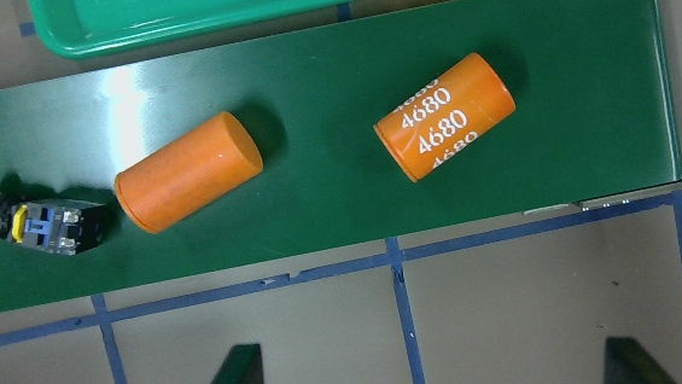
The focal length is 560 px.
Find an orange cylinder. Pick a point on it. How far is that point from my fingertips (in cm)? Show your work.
Where the fingertips would meet: pixel (430, 353), depth ≈ 16.0 cm
Orange cylinder: pixel (215, 156), depth ≈ 35.2 cm
Forward = object depth − fingertip depth = 35.2 − 16.0 = 19.2 cm
Right of the fingertips ≈ -12.0 cm
Down from the fingertips ≈ -5.4 cm
Total distance = √(forward² + right² + down²) = √(19.2² + (-12.0)² + (-5.4)²) = 23.3 cm
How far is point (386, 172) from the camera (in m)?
0.380
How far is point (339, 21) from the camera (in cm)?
43.7
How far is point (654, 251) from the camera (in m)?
0.458
